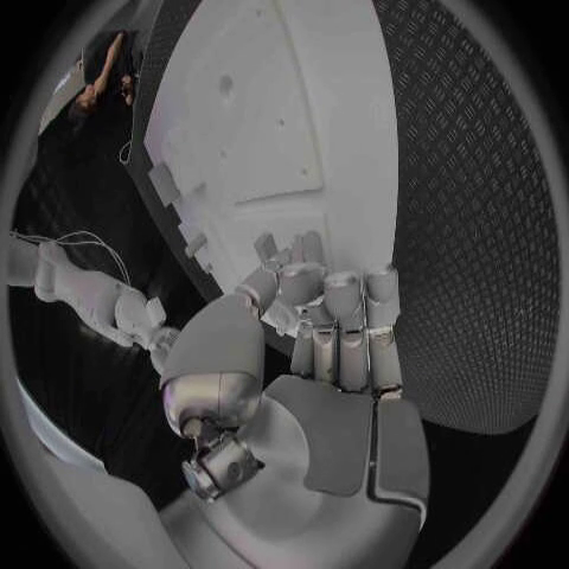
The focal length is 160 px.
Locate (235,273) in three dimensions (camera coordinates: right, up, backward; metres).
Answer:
(-0.087, 0.016, -0.267)

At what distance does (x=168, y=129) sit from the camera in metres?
0.137

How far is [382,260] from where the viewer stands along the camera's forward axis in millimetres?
112

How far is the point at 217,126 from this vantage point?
0.106m

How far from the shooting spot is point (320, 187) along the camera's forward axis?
0.348ft

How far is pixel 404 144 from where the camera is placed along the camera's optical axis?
0.208 feet

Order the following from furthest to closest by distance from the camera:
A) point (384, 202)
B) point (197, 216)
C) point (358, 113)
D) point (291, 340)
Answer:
point (291, 340)
point (197, 216)
point (384, 202)
point (358, 113)

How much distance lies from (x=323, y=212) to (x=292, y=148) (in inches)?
1.72

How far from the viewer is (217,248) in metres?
0.239

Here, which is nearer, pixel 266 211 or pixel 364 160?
pixel 364 160

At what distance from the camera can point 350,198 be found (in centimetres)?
10.0

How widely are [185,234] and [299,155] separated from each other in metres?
0.309

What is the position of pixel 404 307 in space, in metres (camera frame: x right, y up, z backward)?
(0.115, -0.017, -0.131)

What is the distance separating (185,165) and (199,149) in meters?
0.044

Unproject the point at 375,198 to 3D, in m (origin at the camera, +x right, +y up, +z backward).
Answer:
(0.058, 0.045, -0.090)

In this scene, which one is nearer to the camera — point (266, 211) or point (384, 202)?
point (384, 202)

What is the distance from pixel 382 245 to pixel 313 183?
0.062 m

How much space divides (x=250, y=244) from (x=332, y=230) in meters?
0.104

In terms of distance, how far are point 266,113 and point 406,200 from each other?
0.103 metres

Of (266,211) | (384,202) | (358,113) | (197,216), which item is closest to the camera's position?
(358,113)

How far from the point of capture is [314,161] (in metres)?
0.090

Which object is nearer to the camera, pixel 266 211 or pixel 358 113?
pixel 358 113

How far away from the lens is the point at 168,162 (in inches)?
7.31
